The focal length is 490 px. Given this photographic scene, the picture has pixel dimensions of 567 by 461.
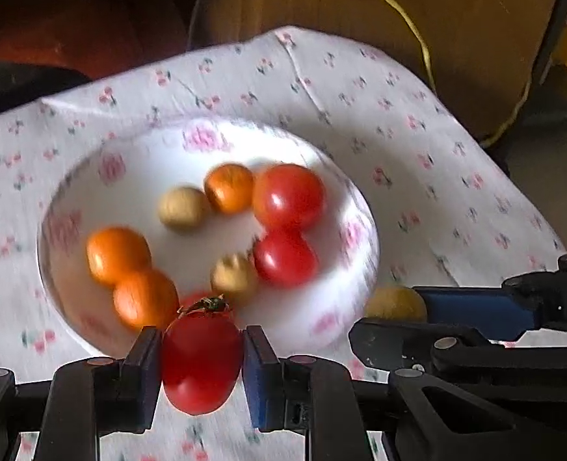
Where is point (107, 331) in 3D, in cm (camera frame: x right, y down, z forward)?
(-8.3, 4.9, 21.8)

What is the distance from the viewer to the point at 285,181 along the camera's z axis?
0.266m

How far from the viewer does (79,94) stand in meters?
0.350

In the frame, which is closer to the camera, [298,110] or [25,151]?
[25,151]

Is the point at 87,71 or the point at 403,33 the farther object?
the point at 403,33

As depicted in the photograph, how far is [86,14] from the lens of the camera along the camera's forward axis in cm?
38.7

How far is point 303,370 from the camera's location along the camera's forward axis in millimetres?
110

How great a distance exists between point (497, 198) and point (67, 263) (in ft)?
0.992

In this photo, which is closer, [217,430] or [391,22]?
[217,430]

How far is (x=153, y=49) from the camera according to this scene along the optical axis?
18.40 inches

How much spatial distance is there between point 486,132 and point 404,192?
1.226ft

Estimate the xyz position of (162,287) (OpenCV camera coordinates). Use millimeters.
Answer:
(-57, 27, 225)

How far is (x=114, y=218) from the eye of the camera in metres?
0.276

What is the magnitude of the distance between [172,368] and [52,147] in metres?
0.251

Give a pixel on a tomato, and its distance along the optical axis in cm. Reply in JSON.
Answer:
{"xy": [199, 361], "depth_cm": 14.0}

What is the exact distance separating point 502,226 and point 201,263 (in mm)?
216

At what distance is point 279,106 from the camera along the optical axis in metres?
0.380

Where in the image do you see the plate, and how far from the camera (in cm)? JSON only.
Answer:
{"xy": [352, 205], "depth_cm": 28.3}

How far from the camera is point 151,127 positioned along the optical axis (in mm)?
300
